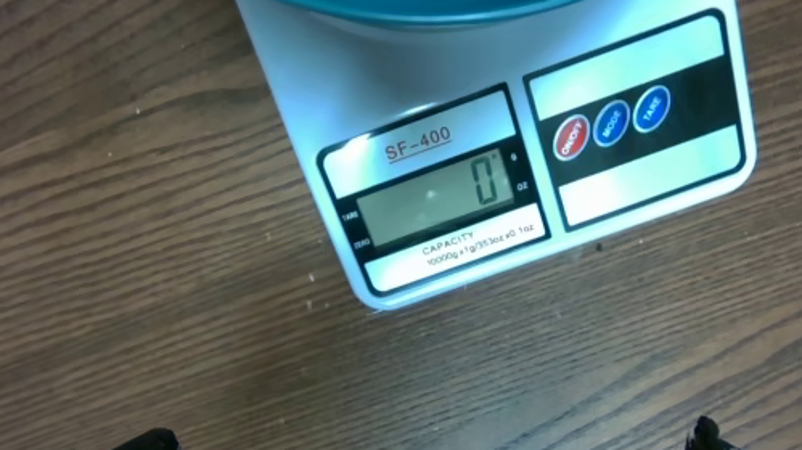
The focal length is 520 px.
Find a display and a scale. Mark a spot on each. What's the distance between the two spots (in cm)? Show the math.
Display: pixel (458, 192), depth ≈ 18.1 cm
Scale: pixel (500, 139), depth ≈ 17.7 cm
Gap across the image ≈ 2.2 cm
Depth gap = 18.1 − 17.7 = 0.4 cm
Straight-line distance = √(gap across the image² + depth gap²) = √(2.2² + 0.4²) = 2.2 cm
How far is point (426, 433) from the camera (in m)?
0.22
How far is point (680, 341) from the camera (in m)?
0.21
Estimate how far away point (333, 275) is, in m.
0.20
